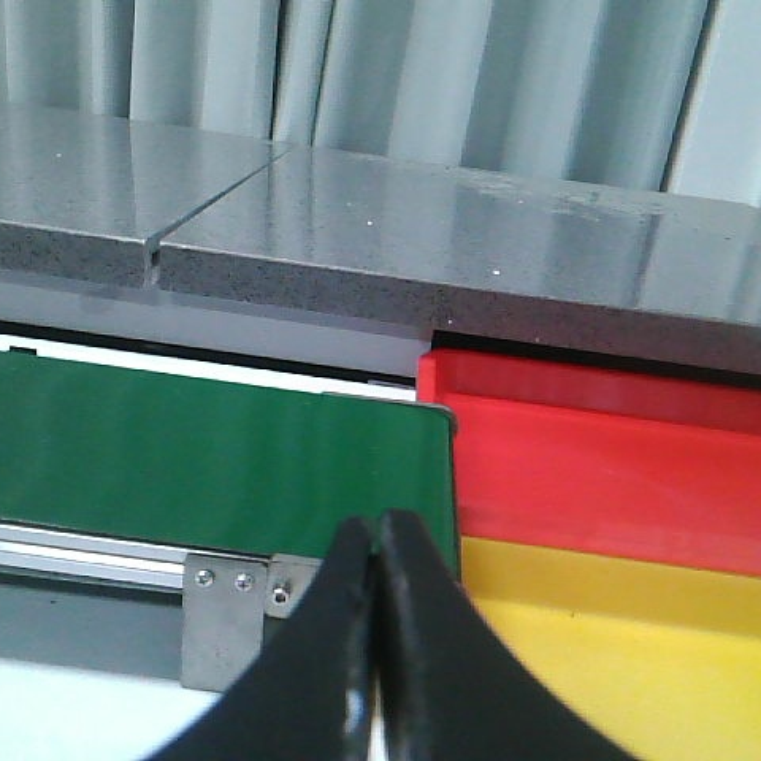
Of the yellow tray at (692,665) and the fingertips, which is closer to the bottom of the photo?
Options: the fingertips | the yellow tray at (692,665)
the yellow tray at (692,665)
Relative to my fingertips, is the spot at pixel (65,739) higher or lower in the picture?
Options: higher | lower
lower
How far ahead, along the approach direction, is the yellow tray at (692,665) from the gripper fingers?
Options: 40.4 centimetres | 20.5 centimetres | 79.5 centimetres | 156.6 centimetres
20.5 centimetres
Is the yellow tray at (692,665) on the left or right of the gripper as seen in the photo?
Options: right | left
right
